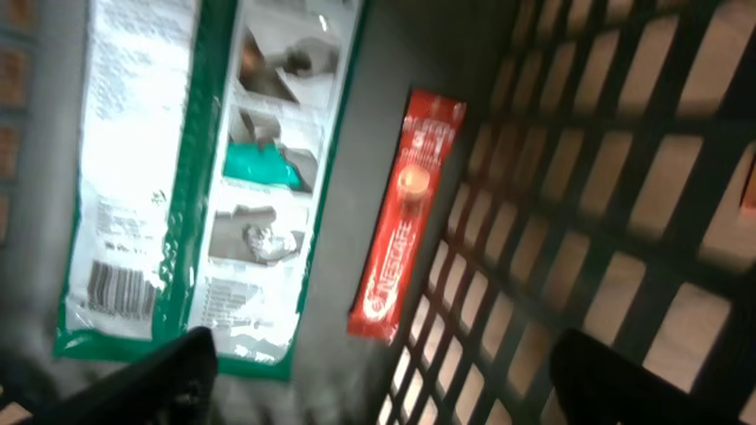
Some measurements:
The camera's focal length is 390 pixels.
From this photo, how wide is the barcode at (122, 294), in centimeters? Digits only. 3.8
